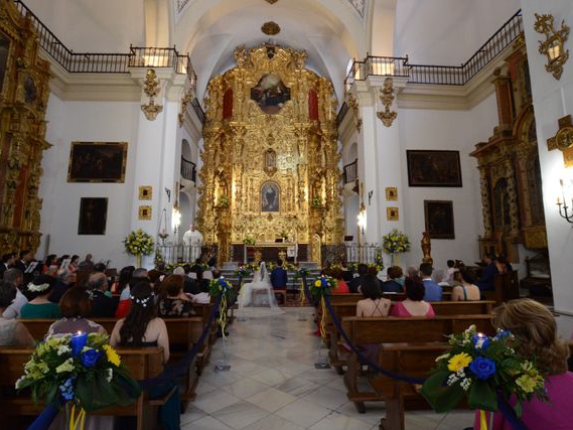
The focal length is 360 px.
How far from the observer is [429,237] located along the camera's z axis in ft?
40.6

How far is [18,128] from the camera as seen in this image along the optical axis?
10.3m

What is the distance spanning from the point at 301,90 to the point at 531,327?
1950 cm

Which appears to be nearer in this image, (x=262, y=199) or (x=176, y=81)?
(x=176, y=81)

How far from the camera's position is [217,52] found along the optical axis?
18.4m

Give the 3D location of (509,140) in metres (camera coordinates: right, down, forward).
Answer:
(6.71, -2.25, 10.86)

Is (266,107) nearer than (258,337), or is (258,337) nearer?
(258,337)

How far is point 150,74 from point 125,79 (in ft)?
5.26

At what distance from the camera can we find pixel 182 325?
3969 millimetres

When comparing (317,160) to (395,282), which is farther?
(317,160)

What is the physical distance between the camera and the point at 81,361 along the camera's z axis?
1756mm

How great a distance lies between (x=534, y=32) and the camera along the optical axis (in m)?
6.25

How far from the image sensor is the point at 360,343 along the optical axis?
368 cm

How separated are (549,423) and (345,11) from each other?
1568 cm

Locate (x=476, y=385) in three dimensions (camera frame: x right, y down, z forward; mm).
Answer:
(831, 742, 1590)

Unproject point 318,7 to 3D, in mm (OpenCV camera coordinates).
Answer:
(1302, -8386, 14466)

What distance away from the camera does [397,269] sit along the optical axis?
20.5 feet

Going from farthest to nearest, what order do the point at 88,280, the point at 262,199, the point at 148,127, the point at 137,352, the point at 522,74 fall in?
1. the point at 262,199
2. the point at 148,127
3. the point at 522,74
4. the point at 88,280
5. the point at 137,352

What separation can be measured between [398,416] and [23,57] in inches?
506

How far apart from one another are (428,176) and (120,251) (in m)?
11.6

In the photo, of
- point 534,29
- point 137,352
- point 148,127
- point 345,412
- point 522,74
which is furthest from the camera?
point 148,127

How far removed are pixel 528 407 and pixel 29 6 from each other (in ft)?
53.8

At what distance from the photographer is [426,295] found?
5472 millimetres
